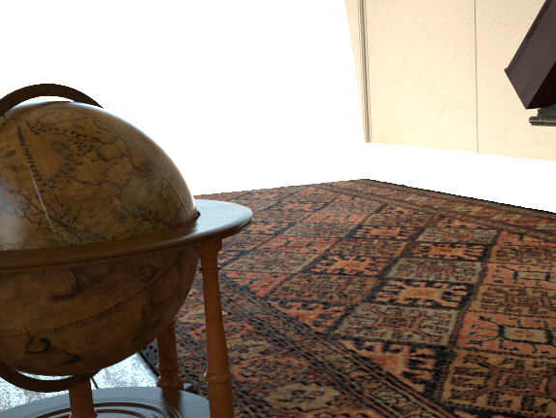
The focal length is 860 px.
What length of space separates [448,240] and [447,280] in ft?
4.85

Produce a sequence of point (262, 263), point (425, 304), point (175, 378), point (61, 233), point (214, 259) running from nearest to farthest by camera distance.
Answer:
1. point (61, 233)
2. point (214, 259)
3. point (175, 378)
4. point (425, 304)
5. point (262, 263)

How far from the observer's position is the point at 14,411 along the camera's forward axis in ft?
11.0

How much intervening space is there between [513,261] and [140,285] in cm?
430

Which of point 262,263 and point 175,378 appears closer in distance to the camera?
point 175,378

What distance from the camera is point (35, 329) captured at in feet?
8.49

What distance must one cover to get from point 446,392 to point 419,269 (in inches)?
100

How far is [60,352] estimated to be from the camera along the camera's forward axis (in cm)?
266

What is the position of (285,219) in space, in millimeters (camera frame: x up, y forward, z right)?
(-109, 9108, 85)

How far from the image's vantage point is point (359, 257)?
271 inches

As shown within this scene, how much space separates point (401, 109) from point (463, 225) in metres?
10.8

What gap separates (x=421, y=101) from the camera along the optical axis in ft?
58.0

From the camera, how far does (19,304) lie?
2549 millimetres

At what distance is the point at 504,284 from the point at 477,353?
1508 millimetres

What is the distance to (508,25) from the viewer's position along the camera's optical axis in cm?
1446

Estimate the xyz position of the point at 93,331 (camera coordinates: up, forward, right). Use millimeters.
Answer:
(-372, 2642, -553)

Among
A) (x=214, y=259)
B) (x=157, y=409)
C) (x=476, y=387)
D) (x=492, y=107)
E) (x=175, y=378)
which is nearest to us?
(x=214, y=259)

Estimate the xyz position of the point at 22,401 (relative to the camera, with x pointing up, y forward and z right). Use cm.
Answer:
(-91, 415, -120)

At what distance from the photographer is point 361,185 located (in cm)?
1172

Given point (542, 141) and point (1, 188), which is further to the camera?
point (542, 141)

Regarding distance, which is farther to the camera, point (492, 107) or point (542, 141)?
point (492, 107)

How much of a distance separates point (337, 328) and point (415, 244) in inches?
99.1

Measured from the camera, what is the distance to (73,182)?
8.44 ft
